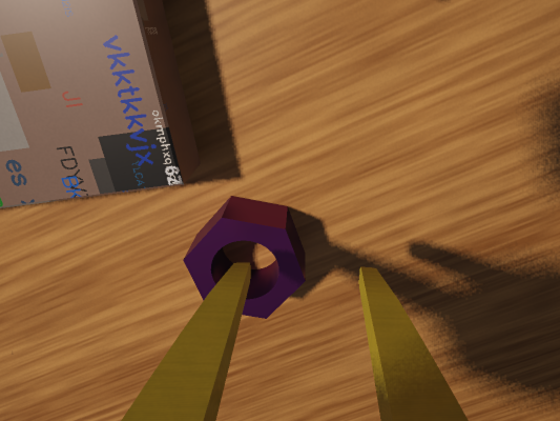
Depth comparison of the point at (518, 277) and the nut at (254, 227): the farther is the point at (518, 277).
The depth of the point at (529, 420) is 20.2 cm.
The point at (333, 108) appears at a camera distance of 14.5 cm.
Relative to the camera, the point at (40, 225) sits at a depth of 17.1 cm.
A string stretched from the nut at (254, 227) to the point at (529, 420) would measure 17.6 cm.
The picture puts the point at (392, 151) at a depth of 15.0 cm.
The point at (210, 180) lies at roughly 15.9 cm from the camera.
